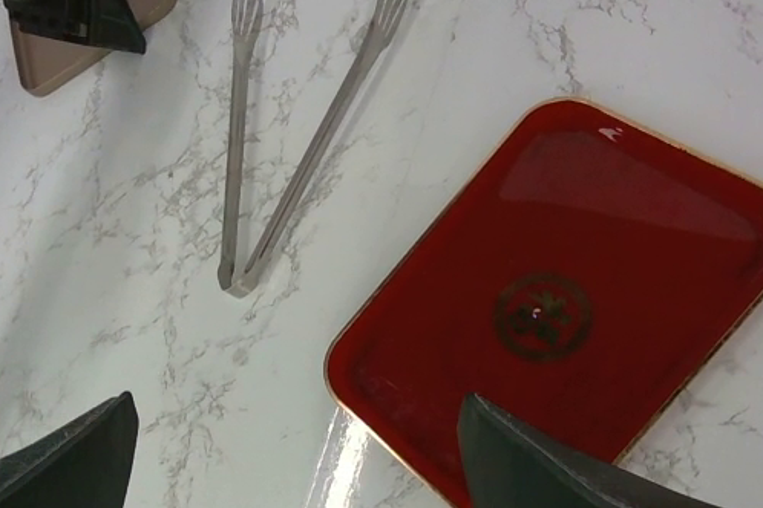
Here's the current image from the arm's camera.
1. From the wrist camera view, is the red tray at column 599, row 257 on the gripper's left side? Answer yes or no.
no
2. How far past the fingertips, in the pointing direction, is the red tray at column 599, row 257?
approx. 17.9 cm
